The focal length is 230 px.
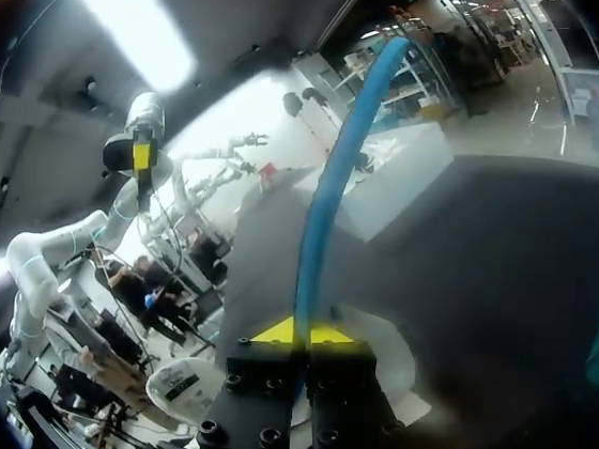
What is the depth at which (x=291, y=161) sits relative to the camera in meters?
4.62

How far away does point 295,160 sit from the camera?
4.64 m

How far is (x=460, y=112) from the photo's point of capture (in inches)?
91.41

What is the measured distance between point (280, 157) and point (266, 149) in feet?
1.12

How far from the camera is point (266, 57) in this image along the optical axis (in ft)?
13.11

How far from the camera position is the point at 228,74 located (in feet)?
12.74

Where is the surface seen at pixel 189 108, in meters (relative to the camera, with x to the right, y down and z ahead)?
(-2.277, -2.435, 3.854)

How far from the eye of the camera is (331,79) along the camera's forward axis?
4390 millimetres

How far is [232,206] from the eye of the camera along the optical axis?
14.170 feet

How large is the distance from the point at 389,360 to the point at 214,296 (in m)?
1.95

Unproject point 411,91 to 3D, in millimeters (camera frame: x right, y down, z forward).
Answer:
(1671, -2058, 2695)

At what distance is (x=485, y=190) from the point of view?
0.27 m

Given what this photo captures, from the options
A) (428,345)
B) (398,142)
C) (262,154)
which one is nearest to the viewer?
(428,345)

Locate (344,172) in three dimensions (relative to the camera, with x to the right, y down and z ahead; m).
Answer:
(0.016, -0.019, 0.080)

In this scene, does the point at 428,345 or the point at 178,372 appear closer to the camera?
the point at 178,372

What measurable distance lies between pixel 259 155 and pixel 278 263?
4.20 m

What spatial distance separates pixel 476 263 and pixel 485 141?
8.293 feet

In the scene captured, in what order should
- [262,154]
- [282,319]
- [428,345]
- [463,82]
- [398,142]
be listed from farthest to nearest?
[262,154] → [463,82] → [398,142] → [282,319] → [428,345]

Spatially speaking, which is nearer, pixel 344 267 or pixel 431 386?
pixel 431 386

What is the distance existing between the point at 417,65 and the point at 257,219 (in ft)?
10.04

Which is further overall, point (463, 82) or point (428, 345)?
point (463, 82)

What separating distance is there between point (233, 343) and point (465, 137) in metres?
3.02

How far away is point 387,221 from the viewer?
389 mm
